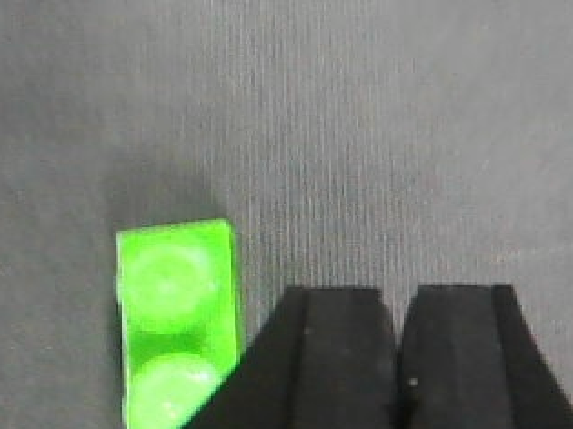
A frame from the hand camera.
Query: How do the spot at [20, 382] and the spot at [468, 289] compare, which is closer to the camera?
Result: The closer one is the spot at [468, 289].
Query: Depth estimate for the spot at [271, 257], please.
Result: 29.6 cm from the camera.
Query: Of the spot at [464, 309] and the spot at [366, 244], which sits deeper in the scene?
Result: The spot at [366, 244] lies farther out.
Query: how far is it the spot at [468, 289] to the spot at [366, 244]
Result: The distance is about 18.8 cm.
Query: How far from the camera would you say the spot at [120, 115] is?
Result: It's 30.0 cm away.
Query: What's the range from the camera to the spot at [60, 128]?
Result: 30.0 cm or so.
